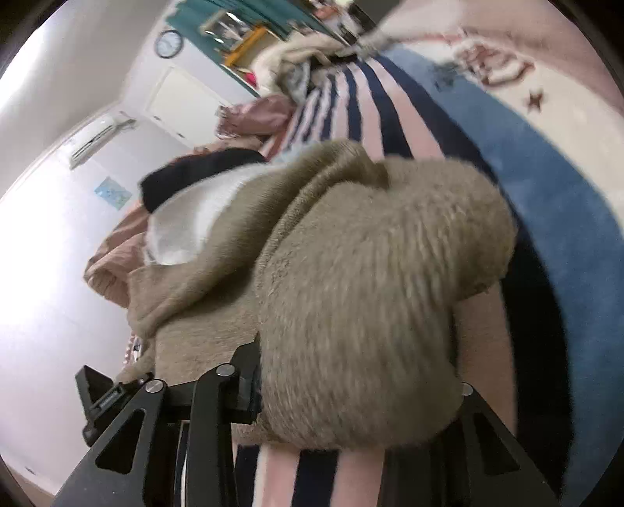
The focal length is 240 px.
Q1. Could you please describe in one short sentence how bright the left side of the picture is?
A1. The left side is very bright, with the white wall looking washed out.

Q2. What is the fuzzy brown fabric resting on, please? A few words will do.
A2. A striped bedspread or blanket

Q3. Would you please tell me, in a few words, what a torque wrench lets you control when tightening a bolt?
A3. The tightening torque applied

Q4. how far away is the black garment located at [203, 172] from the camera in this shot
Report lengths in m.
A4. 0.278 m

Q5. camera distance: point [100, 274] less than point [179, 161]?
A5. nope

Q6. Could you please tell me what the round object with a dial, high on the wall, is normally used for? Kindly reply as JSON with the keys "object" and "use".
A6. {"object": "wall clock", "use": "telling the time"}

